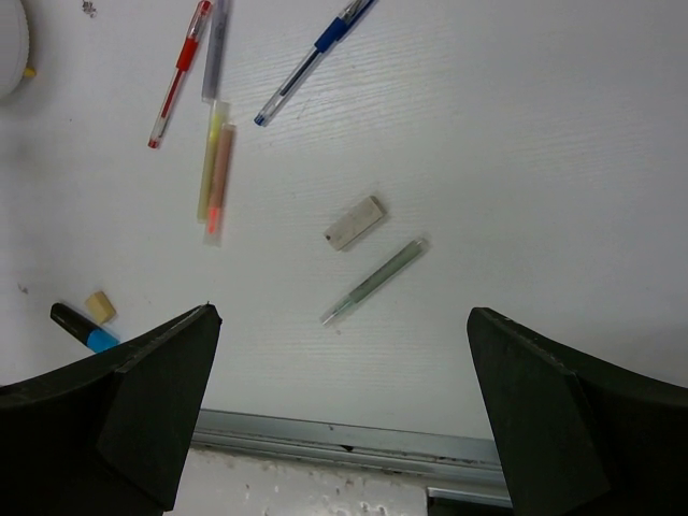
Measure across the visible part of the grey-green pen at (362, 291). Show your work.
True size ≈ 12.3 cm
Edges: (323, 325), (426, 239)
Size in the image = √((426 − 323)² + (325 − 239)²) = 134 px
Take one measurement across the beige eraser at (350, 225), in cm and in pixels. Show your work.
True size ≈ 5.5 cm
Edges: (330, 242), (380, 203)
Size in the image = √((380 − 330)² + (242 − 203)²) = 63 px
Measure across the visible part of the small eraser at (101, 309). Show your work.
True size ≈ 3.5 cm
Edges: (92, 295), (108, 320)
Size in the image = √((108 − 92)² + (320 − 295)²) = 30 px
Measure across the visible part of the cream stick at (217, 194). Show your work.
True size ≈ 11.6 cm
Edges: (211, 242), (227, 123)
Size in the image = √((227 − 211)² + (242 − 123)²) = 120 px
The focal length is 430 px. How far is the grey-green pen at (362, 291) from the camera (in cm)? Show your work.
Distance from the camera = focal length × true size ÷ size in the image = 430 × 12.3 ÷ 134 = 39.5 cm
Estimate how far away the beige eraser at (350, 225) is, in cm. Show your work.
Distance from the camera = focal length × true size ÷ size in the image = 430 × 5.5 ÷ 63 = 37.5 cm
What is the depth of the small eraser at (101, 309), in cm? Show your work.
Distance from the camera = focal length × true size ÷ size in the image = 430 × 3.5 ÷ 30 = 50.2 cm
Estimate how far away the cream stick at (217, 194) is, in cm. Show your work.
Distance from the camera = focal length × true size ÷ size in the image = 430 × 11.6 ÷ 120 = 41.6 cm
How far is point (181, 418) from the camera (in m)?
0.118
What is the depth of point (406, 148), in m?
0.339
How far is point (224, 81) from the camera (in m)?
0.389
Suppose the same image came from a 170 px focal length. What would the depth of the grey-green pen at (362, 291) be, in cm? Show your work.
Distance from the camera = focal length × true size ÷ size in the image = 170 × 12.3 ÷ 134 = 15.6 cm
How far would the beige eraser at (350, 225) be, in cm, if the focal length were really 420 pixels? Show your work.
Distance from the camera = focal length × true size ÷ size in the image = 420 × 5.5 ÷ 63 = 36.7 cm
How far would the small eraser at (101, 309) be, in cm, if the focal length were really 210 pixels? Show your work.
Distance from the camera = focal length × true size ÷ size in the image = 210 × 3.5 ÷ 30 = 24.5 cm
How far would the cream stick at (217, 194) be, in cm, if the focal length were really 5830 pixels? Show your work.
Distance from the camera = focal length × true size ÷ size in the image = 5830 × 11.6 ÷ 120 = 563.6 cm
